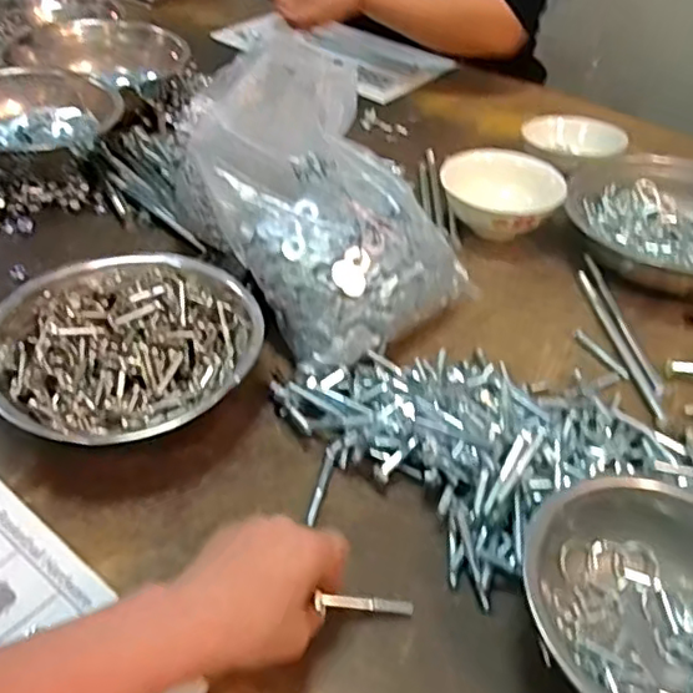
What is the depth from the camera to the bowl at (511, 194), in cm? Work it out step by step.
Edge pixels: (441, 184), (567, 184)
Actual size across the view: about 14.9 cm
Size in the image = 567 - 441 = 126 px
Focal length: about 720 px
Depth = focal length * actual size / size in the image = 720 * 14.9 / 126 = 85.1 cm
